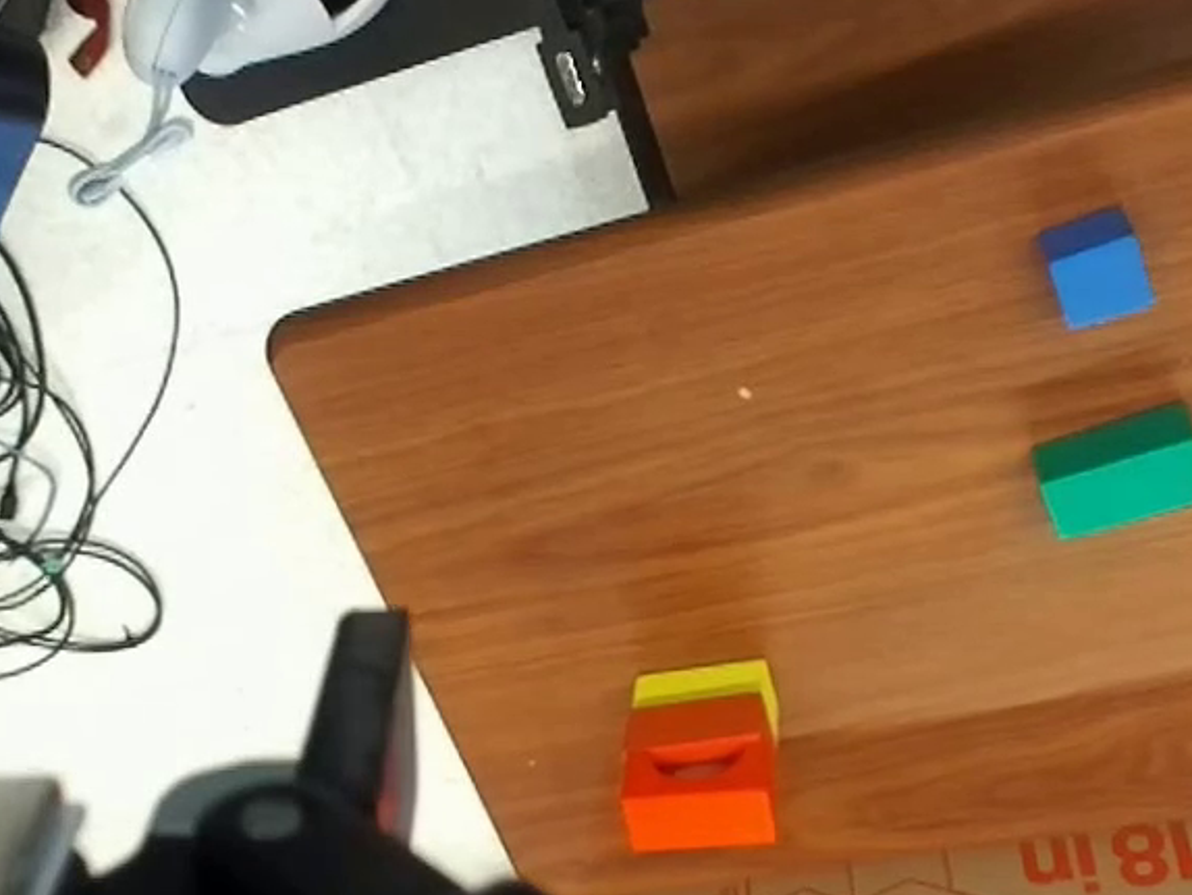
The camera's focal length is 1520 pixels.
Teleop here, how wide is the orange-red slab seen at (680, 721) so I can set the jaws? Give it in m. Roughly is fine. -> approximately 0.07 m
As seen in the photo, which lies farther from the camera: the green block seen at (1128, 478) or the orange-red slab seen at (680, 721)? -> the orange-red slab
